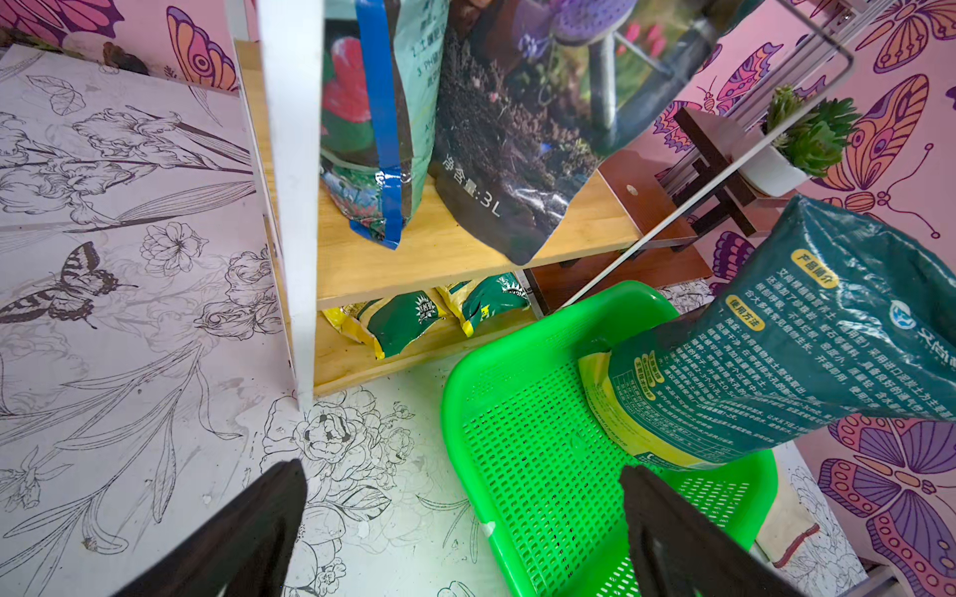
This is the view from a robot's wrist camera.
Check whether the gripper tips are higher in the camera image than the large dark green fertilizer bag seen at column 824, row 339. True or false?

False

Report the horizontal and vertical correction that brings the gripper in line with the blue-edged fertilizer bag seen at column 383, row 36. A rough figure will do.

Left by 3 centimetres and up by 11 centimetres

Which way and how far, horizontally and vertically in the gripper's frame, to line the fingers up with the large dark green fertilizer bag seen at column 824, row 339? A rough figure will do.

Right by 25 centimetres and down by 4 centimetres

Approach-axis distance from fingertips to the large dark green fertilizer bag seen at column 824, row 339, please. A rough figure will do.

Approximately 13 centimetres

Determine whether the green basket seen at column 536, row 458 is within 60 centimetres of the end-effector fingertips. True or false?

True

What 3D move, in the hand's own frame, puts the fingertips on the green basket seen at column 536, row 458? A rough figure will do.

Right by 8 centimetres, down by 24 centimetres and forward by 20 centimetres

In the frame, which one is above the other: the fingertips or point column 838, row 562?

The fingertips

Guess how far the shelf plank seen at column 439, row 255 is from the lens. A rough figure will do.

Approximately 21 centimetres

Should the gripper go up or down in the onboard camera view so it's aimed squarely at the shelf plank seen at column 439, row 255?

Up

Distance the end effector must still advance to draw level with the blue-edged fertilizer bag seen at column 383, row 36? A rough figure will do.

Approximately 7 centimetres

